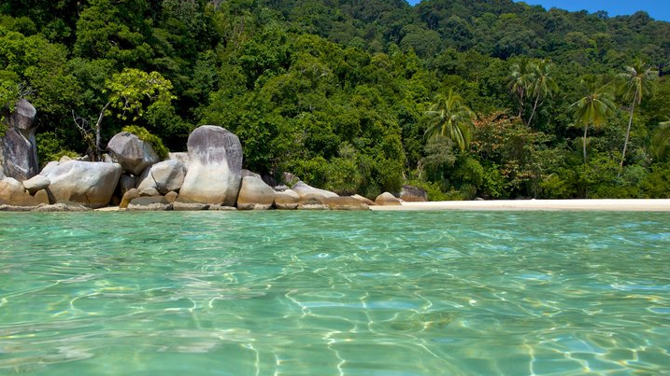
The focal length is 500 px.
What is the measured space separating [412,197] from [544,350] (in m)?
23.8

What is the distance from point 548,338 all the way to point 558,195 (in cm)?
3105

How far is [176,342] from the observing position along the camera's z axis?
257cm

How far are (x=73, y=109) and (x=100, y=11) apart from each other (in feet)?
17.2

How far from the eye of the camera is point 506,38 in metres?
62.9

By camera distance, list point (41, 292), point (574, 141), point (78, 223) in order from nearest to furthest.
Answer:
point (41, 292) < point (78, 223) < point (574, 141)

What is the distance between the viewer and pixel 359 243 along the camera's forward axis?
736 centimetres

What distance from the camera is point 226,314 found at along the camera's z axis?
3.20 meters

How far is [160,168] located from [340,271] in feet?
44.6

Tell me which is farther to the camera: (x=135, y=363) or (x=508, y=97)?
(x=508, y=97)

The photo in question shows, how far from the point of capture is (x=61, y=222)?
9.88 metres

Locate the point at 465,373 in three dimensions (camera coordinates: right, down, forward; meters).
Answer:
(0.58, 0.83, 2.33)

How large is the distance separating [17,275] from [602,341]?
4502 mm

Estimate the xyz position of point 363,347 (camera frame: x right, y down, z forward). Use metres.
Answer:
(0.14, 0.82, 2.62)

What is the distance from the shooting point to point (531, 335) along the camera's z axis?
9.68 feet

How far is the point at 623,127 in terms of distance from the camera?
37.2 m

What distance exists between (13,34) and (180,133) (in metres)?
7.75

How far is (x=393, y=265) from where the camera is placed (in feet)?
17.8

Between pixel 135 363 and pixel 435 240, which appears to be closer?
pixel 135 363

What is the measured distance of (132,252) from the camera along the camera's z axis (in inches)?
234

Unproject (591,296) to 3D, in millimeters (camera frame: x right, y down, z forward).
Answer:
(1964, 831, 4042)

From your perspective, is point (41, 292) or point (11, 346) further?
point (41, 292)

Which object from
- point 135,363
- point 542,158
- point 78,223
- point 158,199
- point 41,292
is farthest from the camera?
point 542,158
